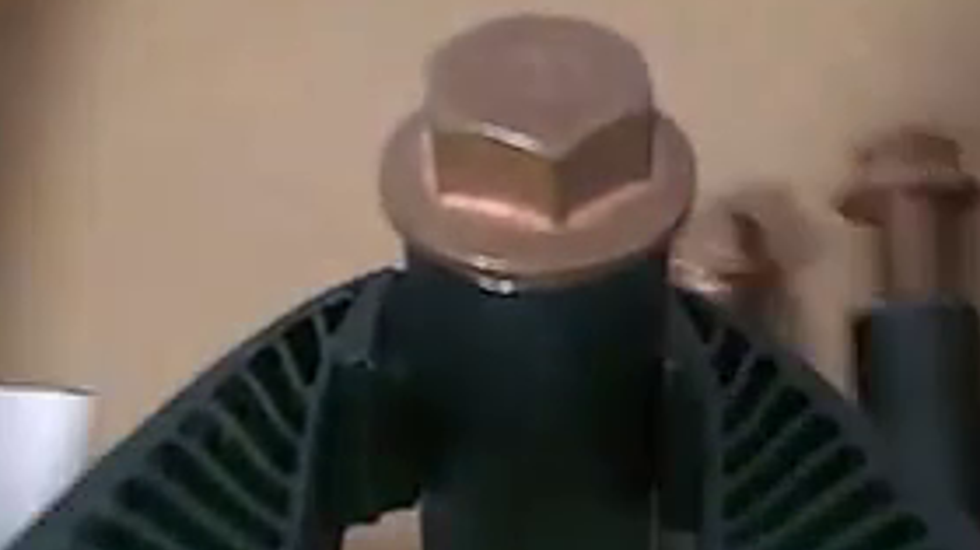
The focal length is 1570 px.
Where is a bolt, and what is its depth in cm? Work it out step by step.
Position in the image: (915, 194)
Opposite edges: (882, 139), (956, 294)
Size in the image = sqrt((956 - 882)^2 + (294 - 139)^2) = 172 px
Physical size: about 2.3 cm
Distance from the camera = focal length * physical size / size in the image = 1570 * 2.3 / 172 = 21.0 cm
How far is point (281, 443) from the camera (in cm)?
10.6
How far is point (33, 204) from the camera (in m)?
0.253
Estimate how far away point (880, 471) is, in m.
0.104
